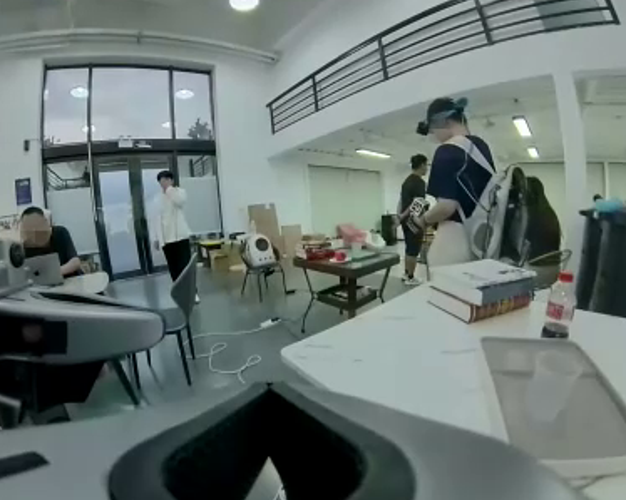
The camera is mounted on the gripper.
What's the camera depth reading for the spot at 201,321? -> Roughly 2.42 m.
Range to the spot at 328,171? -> Roughly 6.68 m.
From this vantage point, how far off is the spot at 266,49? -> Roughly 5.24 m.
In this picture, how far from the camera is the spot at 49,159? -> Roughly 3.16 m.
